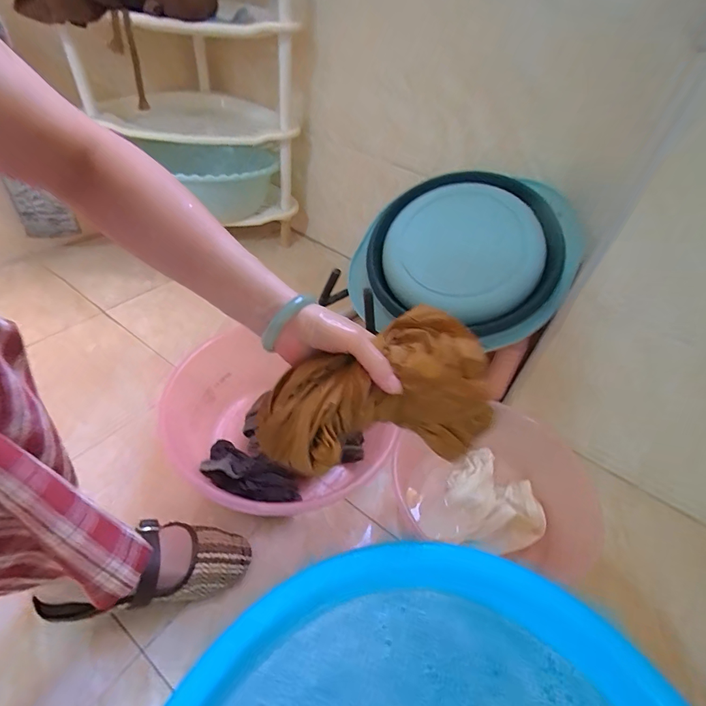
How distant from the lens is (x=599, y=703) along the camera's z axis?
36.8 centimetres

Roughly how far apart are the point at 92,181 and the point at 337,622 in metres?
0.456

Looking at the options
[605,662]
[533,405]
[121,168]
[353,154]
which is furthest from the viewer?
[353,154]

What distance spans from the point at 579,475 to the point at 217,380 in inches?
27.50

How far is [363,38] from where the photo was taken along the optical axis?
33.26 inches

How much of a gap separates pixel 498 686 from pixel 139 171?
1.852ft

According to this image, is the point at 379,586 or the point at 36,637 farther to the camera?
the point at 36,637

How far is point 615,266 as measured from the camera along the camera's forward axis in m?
0.550

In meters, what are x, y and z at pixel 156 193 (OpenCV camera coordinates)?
(-0.164, -0.133, 0.324)

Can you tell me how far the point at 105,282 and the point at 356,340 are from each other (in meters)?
0.831

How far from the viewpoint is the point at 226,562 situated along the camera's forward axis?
1.645 ft

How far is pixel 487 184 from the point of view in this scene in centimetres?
72.9

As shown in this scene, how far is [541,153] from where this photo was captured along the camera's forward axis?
2.367ft

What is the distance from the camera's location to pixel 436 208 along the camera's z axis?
0.746 m

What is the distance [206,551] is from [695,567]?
2.551 ft

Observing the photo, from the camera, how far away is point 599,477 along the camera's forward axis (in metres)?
0.723

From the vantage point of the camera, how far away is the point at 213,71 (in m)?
1.014

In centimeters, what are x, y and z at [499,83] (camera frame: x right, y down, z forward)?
(24.9, -45.7, 65.9)

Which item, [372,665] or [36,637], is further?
[36,637]

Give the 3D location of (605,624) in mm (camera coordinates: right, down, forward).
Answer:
(240, 259, 370)

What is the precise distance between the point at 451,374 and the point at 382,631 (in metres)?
0.269

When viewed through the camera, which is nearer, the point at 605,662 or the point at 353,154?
the point at 605,662

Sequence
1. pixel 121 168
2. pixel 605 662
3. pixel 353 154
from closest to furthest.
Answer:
pixel 121 168 → pixel 605 662 → pixel 353 154
